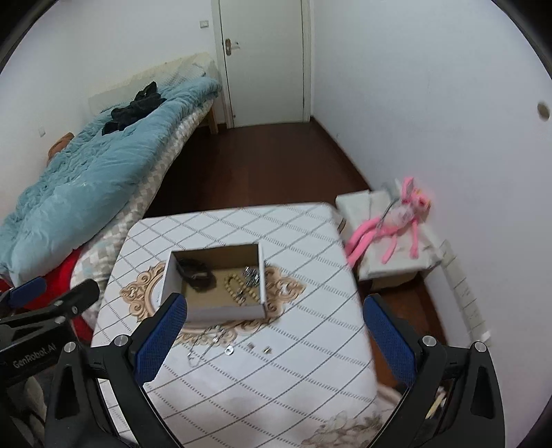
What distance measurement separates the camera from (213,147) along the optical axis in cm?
181.6

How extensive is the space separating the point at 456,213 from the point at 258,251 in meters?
0.679

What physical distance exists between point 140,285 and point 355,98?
4.784ft

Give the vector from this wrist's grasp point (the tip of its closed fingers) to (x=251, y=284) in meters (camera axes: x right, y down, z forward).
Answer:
(-0.045, 0.059, 0.269)

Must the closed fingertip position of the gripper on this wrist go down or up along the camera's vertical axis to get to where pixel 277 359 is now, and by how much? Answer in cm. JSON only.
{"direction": "down", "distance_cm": 17.0}

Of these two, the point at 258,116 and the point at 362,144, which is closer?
the point at 362,144

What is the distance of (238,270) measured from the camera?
0.423 meters

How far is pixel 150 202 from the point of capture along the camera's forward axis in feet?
2.278

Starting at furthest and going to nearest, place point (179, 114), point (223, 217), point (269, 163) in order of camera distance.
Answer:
1. point (269, 163)
2. point (179, 114)
3. point (223, 217)

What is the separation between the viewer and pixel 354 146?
1304 millimetres

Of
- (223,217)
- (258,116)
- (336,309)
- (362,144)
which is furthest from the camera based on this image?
(258,116)

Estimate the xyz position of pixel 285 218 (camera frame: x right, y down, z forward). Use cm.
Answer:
(2.7, -3.9, 52.0)

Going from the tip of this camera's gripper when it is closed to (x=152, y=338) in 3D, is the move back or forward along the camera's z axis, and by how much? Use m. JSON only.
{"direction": "back", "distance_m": 0.062}

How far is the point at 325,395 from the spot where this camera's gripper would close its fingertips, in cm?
26.6

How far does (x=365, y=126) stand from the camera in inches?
42.12

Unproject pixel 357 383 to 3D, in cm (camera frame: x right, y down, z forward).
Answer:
(13.6, 24.3, 26.5)

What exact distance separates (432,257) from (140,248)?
3.238 feet

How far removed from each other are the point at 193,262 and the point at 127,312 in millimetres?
197

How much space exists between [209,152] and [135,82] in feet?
3.921

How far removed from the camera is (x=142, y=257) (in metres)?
0.456

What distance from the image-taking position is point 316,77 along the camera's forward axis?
5.390ft

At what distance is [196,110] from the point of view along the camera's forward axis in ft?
4.189

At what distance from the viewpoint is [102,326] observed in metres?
0.326

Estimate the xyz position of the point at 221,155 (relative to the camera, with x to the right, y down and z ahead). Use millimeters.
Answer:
(-449, -663, 1684)

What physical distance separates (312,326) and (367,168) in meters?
1.133

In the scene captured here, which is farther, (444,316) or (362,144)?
(362,144)

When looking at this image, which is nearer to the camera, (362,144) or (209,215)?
(209,215)
